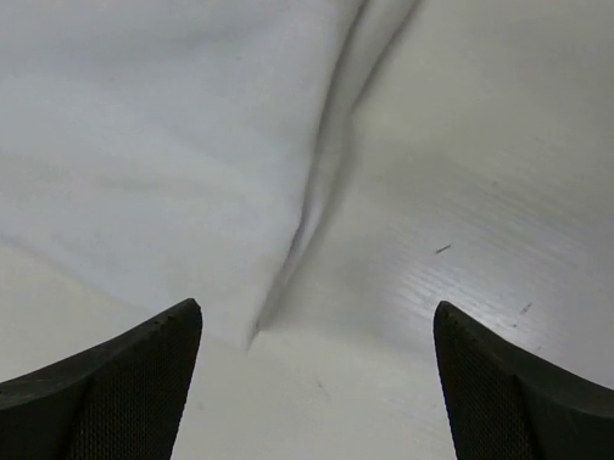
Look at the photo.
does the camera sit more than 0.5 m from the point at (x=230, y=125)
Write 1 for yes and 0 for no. 0
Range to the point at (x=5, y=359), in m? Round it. 0.28
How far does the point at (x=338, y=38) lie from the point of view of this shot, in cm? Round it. 18
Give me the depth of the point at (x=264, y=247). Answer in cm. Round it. 22
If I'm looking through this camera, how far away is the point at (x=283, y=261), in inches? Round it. 9
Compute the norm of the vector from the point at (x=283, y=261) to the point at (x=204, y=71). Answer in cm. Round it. 9
